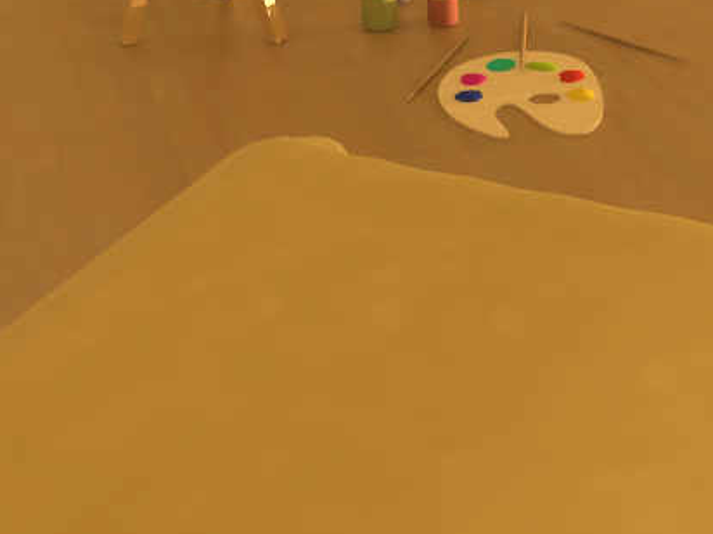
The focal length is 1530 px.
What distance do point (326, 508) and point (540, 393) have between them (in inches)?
8.2

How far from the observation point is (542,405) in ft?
3.93

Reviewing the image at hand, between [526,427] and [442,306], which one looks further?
[442,306]

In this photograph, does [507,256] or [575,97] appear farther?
[575,97]

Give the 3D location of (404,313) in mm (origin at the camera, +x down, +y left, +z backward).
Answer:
(39, -41, -1328)

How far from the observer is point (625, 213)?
1.45 meters

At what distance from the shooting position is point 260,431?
3.91 feet

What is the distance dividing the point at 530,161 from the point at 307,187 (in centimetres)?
102

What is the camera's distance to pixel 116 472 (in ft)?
3.81

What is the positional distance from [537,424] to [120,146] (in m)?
1.59

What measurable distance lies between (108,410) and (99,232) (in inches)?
46.1

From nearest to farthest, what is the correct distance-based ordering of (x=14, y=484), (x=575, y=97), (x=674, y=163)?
(x=14, y=484)
(x=674, y=163)
(x=575, y=97)

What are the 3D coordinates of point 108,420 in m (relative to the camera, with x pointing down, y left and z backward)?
(0.12, 0.19, -1.21)

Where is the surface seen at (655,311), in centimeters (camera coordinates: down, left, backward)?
(4, -25, -131)

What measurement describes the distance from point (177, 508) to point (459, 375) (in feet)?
0.85

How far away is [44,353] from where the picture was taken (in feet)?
4.27

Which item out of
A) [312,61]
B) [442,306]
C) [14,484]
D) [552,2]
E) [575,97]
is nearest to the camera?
[14,484]

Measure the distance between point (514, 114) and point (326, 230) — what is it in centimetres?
125

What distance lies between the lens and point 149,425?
3.97 ft

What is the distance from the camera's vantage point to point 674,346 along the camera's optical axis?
1259 mm

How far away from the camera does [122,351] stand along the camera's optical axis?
1299 mm

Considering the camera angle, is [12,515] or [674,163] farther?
[674,163]

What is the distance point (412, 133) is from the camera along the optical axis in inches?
103
